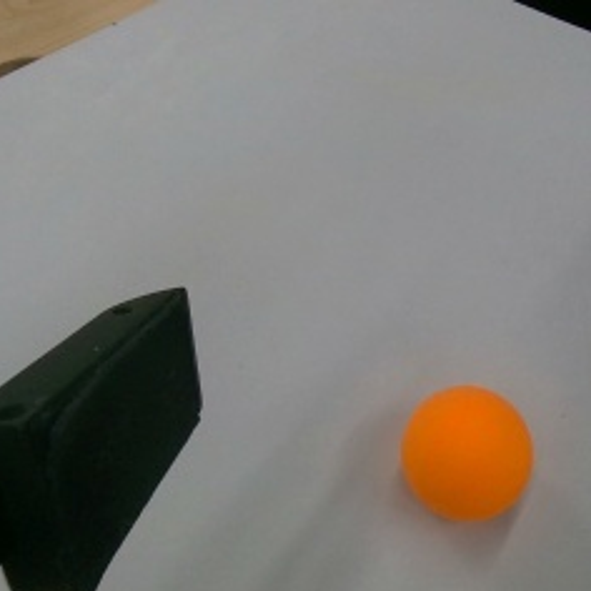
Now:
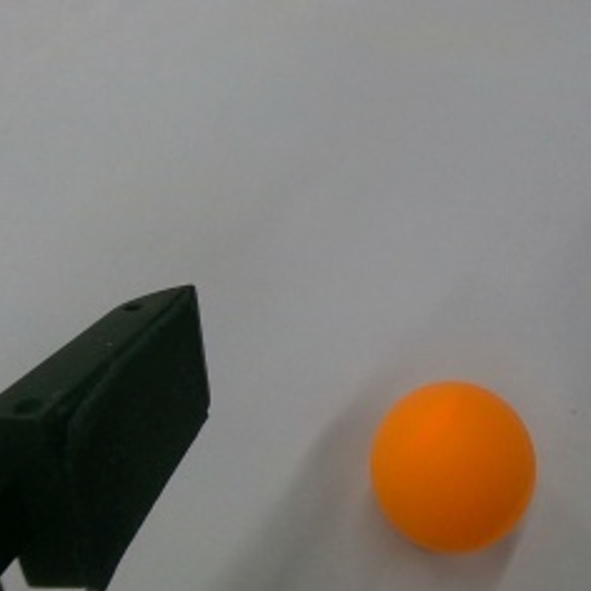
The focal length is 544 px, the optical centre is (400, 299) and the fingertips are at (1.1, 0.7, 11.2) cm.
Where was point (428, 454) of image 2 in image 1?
[449, 442]
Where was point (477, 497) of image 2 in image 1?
[488, 476]
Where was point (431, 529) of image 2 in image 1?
[451, 502]
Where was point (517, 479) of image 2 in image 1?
[519, 464]
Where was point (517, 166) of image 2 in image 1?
[516, 201]
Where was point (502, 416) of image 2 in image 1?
[508, 416]
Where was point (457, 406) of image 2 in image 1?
[471, 407]
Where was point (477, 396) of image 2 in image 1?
[487, 399]
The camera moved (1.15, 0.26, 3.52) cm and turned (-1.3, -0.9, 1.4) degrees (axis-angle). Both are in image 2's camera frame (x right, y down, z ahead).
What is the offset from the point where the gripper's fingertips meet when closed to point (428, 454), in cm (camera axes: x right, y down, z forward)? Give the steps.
Match in image 1: (449, 442)
Lens distortion: small
Corrected for the turn = (449, 442) rotated by (1.3, 0.9, -1.4) degrees = (461, 428)
Shift in x = 461 − 428 = 33 px
Pixels from centre = 461 − 400 = 61 px
Depth = (focal length × move right − pixels from centre × move ahead) / shift = (544 × 1.15 − 61 × 3.52) / 33 = (625.6 − 214.72) / 33 = 410.88 / 33 = 12.5 cm
Right of the camera = (x − centre x) × depth / focal length = (428 − 400) × 12.5 / 544 = 0.6 cm
Down from the camera = (y − centre y) × depth / focal length = (454 − 299) × 12.5 / 544 = 3.6 cm
From the fingertips = (right, down, depth) − fingertips = (0.6, 3.6, 12.5) − (1.1, 0.7, 11.2) = (-0.5, 2.9, 1.3) cm
Would the fingertips close on that exact spot? no
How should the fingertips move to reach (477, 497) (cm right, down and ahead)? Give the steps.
Match in image 1: (488, 476)
Lens distortion: small
Corrected for the turn = (488, 476) rotated by (1.3, 0.9, -1.4) degrees = (500, 461)
Shift in y = 461 − 497 = -36 px
Pixels from centre = 461 − 299 = 162 px
Depth = (focal length × move down − pixels from centre × move ahead) / shift = (544 × 0.26 − 162 × 3.52) / (-36) = (141.44 − 570.24) / (-36) = -428.8 / (-36) = 11.9 cm
Right of the camera = (x − centre x) × depth / focal length = (477 − 400) × 11.9 / 544 = 1.7 cm
Down from the camera = (y − centre y) × depth / focal length = (497 − 299) × 11.9 / 544 = 4.3 cm
From the fingertips = (right, down, depth) − fingertips = (1.7, 4.3, 11.9) − (1.1, 0.7, 11.2) = (0.6, 3.6, 0.7) cm
Would the fingertips close on that exact spot? no
